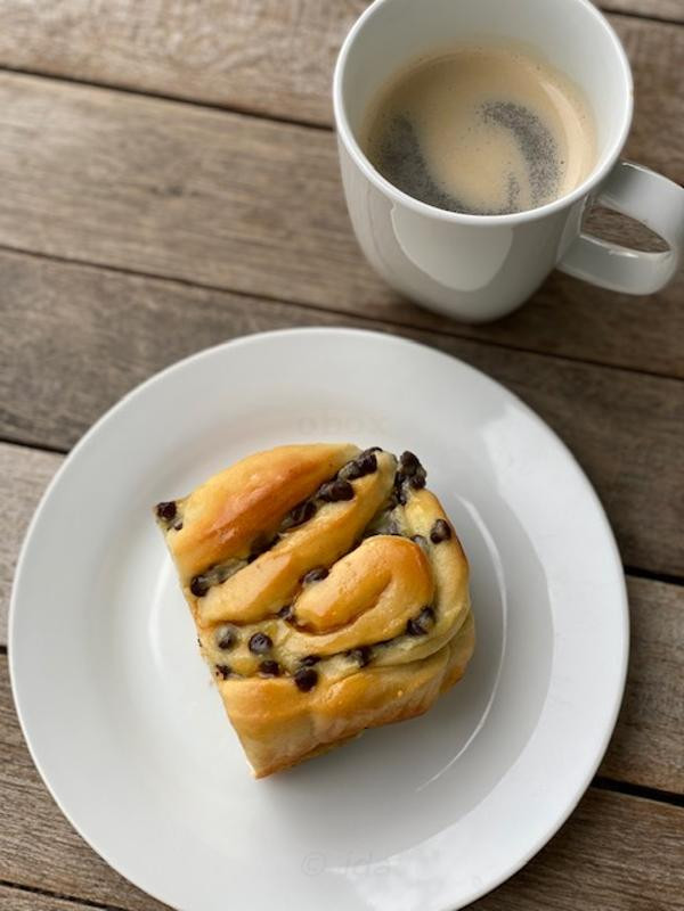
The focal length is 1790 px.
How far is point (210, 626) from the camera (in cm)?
53.7
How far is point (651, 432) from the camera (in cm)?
60.7
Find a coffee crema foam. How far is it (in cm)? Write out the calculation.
Pixel: (481, 132)
Opposite edges: (363, 128), (595, 137)
Size in pixels = √((595 - 363)² + (137 - 128)²) = 232 px
Actual size ≈ 7.4 cm
Distance from the camera = focal length × actual size / size in pixels = 1790 × 7.4 / 232 = 57.1 cm
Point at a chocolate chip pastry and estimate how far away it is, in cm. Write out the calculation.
Pixel: (320, 593)
Opposite edges: (277, 448), (361, 730)
Size in pixels = √((361 - 277)² + (730 - 448)²) = 294 px
Actual size ≈ 8.8 cm
Distance from the camera = focal length × actual size / size in pixels = 1790 × 8.8 / 294 = 53.6 cm
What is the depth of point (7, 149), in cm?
63.4
